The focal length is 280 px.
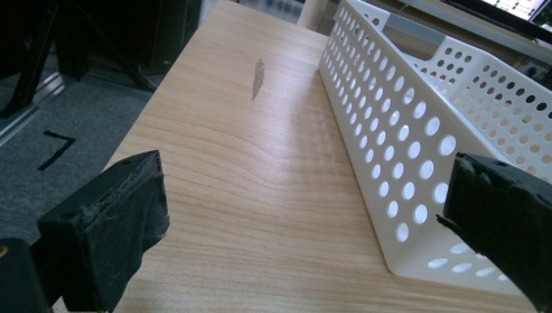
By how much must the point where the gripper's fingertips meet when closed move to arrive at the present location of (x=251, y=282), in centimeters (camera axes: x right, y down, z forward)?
(-2.0, 5.3, 1.1)

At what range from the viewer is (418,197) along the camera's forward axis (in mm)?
138

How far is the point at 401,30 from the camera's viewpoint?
32.7cm

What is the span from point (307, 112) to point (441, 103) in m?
0.132

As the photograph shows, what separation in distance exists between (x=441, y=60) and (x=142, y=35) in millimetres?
1164

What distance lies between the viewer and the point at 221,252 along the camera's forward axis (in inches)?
5.06

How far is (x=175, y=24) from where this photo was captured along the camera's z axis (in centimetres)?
121.5

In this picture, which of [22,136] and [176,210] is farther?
[22,136]

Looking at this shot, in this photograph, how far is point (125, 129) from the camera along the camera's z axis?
1.031 meters

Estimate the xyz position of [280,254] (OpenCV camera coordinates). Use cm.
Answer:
(0.2, 4.8, 13.7)

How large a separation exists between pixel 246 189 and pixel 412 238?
0.292 ft

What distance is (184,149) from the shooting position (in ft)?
0.552

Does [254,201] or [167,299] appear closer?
[167,299]

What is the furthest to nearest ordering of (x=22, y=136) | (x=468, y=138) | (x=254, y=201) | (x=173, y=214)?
1. (x=22, y=136)
2. (x=254, y=201)
3. (x=173, y=214)
4. (x=468, y=138)

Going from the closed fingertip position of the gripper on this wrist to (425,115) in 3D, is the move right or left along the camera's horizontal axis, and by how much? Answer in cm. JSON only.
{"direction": "right", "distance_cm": 6.6}

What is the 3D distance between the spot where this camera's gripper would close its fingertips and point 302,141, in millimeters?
106

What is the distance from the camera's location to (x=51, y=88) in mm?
1054

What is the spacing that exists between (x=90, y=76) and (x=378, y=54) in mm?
1338

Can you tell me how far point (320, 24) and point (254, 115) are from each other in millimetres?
1430

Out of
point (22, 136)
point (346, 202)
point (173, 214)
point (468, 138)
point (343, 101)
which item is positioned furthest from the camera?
point (22, 136)

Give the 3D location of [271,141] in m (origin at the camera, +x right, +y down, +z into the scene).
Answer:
(-0.003, -0.011, 0.203)

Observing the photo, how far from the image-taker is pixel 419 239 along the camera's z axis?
0.132m

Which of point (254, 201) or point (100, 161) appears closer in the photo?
point (254, 201)

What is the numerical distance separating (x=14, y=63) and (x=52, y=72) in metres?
0.195

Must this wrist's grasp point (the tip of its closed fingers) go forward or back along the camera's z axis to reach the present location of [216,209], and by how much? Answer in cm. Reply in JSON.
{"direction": "forward", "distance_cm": 3.3}

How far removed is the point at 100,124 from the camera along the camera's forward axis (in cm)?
101.0

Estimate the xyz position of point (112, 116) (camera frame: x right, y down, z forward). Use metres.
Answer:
(-0.616, -0.151, 1.058)
